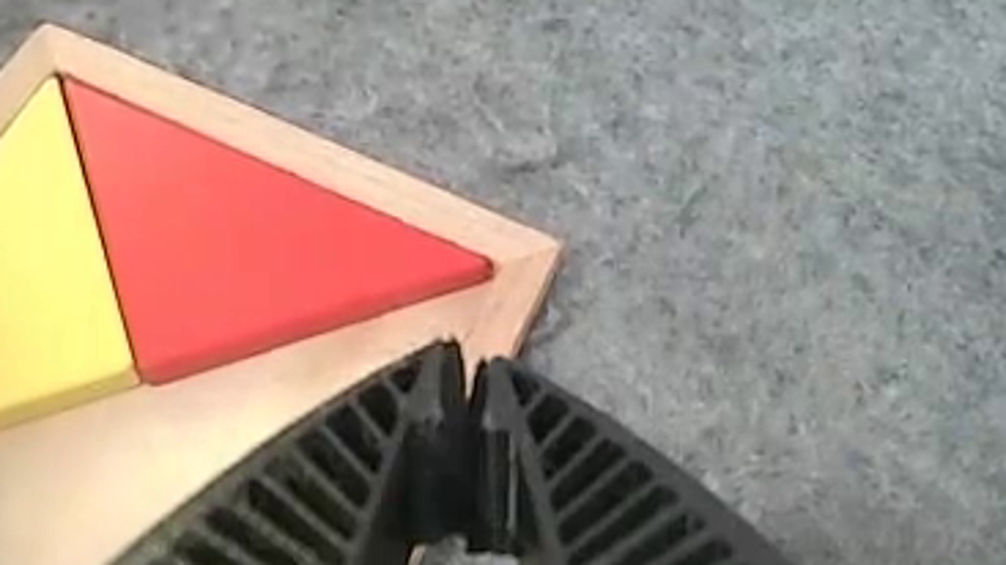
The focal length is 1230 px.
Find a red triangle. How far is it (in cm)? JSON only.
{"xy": [239, 259], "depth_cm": 24.0}
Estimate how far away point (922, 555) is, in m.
0.235
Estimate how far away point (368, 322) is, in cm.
24.2
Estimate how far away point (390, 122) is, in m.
0.270
